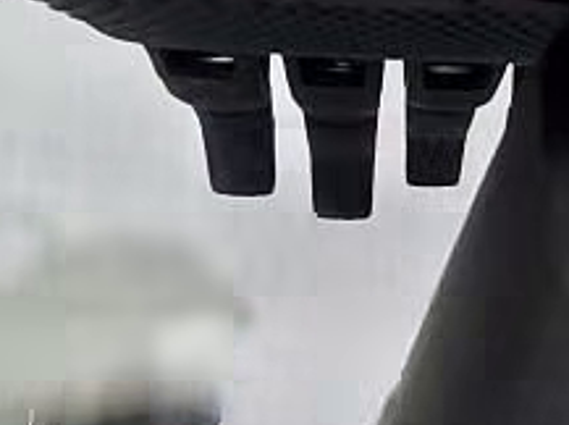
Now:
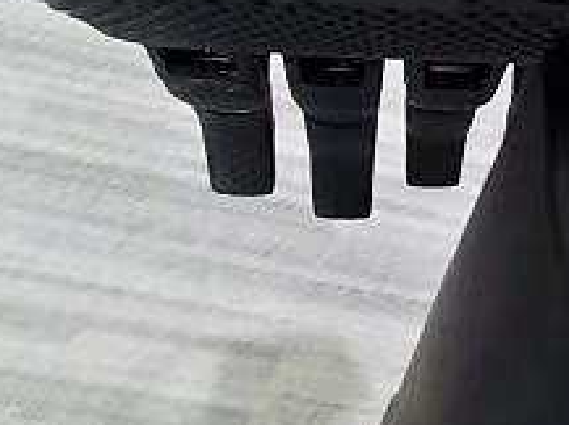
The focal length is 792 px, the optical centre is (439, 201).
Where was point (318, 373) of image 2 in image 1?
[48, 117]
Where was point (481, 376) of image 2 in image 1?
on the gripper
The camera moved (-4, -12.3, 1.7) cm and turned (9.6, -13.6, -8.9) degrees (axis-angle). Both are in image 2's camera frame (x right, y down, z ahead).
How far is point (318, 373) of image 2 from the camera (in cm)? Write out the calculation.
In image 1: (48, 117)
Lens distortion: small
With the camera's turn undone = (48, 117) rotated by (-9.6, 13.6, 8.9) degrees = (269, 211)
Parallax in y = 211 - 373 = -162 px
Pixels from centre = 211 - 201 = 10 px
Depth = (focal length * move down - pixels from centre * move ahead) / parallax = (792 * (-12.3) - 10 * 1.7) / (-162) = (-9741.6 - 17) / (-162) = -9758.6 / (-162) = 60.2 cm
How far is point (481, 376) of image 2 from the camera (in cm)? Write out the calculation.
In image 1: it moves with the camera, so can't triangulate
Depth by eye ≈ 9.0 cm
